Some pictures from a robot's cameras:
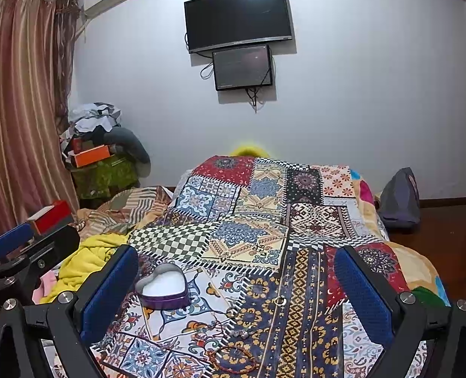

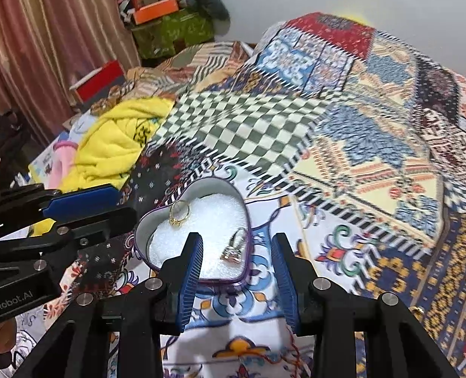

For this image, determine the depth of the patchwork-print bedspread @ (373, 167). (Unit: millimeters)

206

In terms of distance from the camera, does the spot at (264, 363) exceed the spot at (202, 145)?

No.

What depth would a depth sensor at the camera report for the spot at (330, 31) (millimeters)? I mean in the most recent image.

479

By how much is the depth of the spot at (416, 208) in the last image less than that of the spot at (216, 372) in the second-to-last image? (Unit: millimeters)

63

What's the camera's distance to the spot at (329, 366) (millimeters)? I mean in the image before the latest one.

213

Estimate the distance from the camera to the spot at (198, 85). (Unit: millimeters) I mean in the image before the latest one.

1569

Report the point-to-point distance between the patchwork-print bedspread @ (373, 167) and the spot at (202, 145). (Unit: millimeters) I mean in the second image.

195

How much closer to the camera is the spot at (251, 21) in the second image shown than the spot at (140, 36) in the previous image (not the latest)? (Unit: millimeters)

219

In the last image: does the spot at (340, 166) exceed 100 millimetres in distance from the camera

Yes.

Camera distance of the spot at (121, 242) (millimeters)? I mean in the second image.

245

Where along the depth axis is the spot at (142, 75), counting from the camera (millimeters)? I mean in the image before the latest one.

1629

